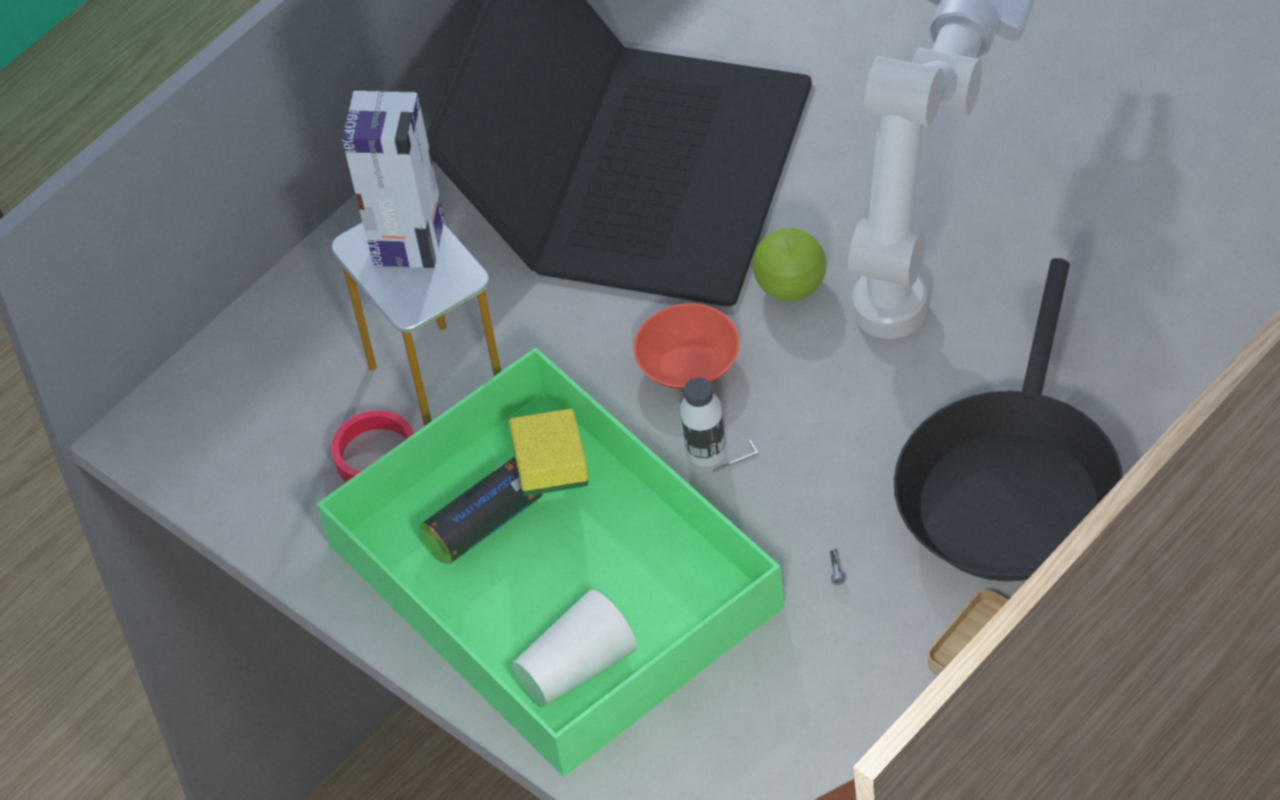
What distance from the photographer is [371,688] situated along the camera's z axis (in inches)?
182.19

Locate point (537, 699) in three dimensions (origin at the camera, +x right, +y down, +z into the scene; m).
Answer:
(-0.105, 0.306, 3.541)

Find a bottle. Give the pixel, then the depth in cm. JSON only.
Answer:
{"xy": [702, 423], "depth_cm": 367.1}

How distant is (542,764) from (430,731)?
1.177 metres

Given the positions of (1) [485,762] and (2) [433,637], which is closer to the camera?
(2) [433,637]

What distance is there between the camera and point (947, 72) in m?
3.734

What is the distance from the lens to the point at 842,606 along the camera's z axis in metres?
3.605

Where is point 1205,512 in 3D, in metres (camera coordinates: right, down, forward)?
(0.524, 0.104, 3.210)

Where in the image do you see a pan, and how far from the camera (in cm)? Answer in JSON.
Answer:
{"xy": [1006, 468], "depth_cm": 368.8}

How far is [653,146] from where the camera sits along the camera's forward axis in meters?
4.003

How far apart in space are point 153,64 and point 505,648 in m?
2.137

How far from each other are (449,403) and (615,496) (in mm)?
233

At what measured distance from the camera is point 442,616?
143.38 inches

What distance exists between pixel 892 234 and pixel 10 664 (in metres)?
1.677

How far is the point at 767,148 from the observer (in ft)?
13.072

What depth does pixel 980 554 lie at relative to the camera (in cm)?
362.4

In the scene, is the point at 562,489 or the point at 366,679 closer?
the point at 562,489

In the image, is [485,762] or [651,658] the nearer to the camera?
[651,658]

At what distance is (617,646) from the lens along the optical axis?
353.5cm
